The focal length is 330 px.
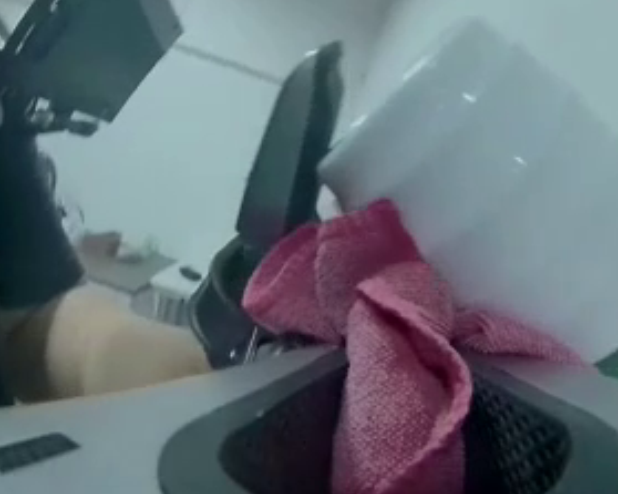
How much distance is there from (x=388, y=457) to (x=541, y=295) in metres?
0.07

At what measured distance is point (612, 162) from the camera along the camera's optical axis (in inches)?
3.16

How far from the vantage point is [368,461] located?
0.09 metres

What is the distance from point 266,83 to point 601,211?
2.59m

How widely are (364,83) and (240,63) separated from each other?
3.120 ft

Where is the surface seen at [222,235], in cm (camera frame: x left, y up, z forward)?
(61.3, 7.0, 245.0)

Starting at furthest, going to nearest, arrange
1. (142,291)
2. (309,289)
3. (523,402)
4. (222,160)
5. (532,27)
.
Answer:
1. (222,160)
2. (142,291)
3. (532,27)
4. (309,289)
5. (523,402)

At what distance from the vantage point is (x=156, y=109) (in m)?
2.35

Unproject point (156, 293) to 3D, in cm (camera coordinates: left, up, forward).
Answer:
(88.9, -28.1, 199.5)

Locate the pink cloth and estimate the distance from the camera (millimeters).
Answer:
[393, 446], 86 millimeters

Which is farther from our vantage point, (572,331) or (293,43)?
(293,43)

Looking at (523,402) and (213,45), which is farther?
(213,45)

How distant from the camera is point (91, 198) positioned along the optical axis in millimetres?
2402

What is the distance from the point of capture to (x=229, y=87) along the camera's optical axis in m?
2.34

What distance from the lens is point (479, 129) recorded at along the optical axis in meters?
0.08

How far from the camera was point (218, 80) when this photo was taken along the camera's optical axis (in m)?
2.33

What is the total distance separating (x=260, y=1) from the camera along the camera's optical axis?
2.25 m

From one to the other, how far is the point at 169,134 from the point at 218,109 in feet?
1.29
